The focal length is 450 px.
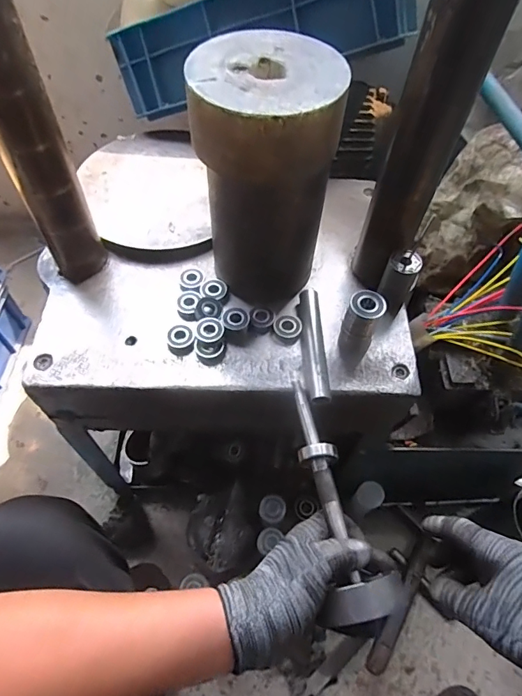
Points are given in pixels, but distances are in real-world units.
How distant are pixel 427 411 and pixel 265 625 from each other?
43.1 cm

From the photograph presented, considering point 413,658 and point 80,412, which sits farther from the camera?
point 413,658

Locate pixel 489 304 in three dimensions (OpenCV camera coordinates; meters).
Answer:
(0.316, -0.060, 0.622)

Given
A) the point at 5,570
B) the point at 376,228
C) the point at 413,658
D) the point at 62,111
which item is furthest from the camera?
the point at 62,111

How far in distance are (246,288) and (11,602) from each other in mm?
388

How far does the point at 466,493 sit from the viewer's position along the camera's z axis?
34.60 inches

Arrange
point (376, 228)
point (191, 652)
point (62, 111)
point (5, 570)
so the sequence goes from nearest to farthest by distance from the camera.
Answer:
1. point (191, 652)
2. point (5, 570)
3. point (376, 228)
4. point (62, 111)

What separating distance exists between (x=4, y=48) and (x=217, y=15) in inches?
14.00

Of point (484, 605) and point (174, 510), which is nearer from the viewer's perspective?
point (484, 605)

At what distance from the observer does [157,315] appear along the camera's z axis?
0.565 m

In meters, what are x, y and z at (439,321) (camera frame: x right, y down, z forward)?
(0.261, -0.039, 0.655)

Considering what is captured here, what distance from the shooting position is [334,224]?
66.5 cm

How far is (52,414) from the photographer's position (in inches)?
22.18

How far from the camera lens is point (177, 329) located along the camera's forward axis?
539 millimetres

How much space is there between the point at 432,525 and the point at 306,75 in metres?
0.430

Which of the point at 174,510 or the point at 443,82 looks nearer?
the point at 443,82

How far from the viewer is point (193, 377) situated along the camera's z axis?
1.711ft

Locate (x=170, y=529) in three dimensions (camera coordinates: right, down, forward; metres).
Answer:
(-0.169, 0.340, 0.841)

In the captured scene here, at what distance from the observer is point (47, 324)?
55.2cm

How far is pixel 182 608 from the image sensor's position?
1.099 ft

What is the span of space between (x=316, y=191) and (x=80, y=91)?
78.2cm

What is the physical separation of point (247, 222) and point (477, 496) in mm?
724

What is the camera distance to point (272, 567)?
35.5 centimetres
